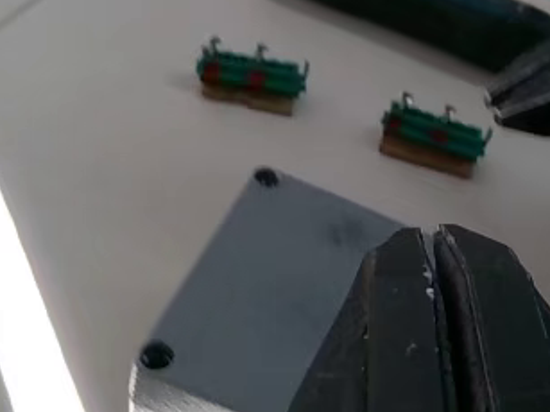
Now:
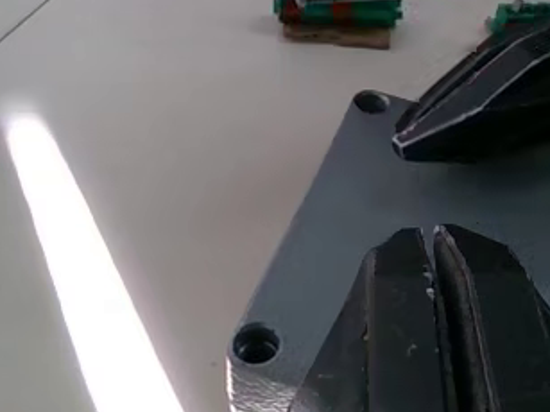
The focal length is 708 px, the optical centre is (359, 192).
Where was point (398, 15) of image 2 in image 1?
[302, 87]
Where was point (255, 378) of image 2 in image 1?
[153, 381]
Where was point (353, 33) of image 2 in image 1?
[262, 99]
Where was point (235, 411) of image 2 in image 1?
[133, 405]
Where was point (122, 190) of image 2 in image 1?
[47, 215]
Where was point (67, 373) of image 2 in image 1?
out of view
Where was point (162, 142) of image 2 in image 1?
[85, 176]
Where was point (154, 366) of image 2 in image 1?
[61, 367]
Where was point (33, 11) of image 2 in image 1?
out of view
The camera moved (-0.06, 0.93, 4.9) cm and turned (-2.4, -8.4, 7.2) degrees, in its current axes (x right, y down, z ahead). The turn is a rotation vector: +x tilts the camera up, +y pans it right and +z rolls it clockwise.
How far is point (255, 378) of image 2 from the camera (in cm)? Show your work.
Match in image 1: (153, 381)
Lens distortion: small
Corrected for the turn = (153, 381) rotated by (2.4, 8.4, -7.2) degrees = (285, 362)
Disparity in x = 285 − 255 = 30 px
Pixels from centre = 285 − 359 = -74 px
Depth = (focal length × move right − pixels from centre × move ahead) / disparity = (708 × (-0.06) − (-74) × 4.9) / 30 = (-42.48 − (-362.6)) / 30 = 320.12 / 30 = 10.7 cm
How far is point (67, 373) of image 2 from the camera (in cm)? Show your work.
Match in image 1: out of view, so can't triangulate
Estimated depth ≈ 16.8 cm
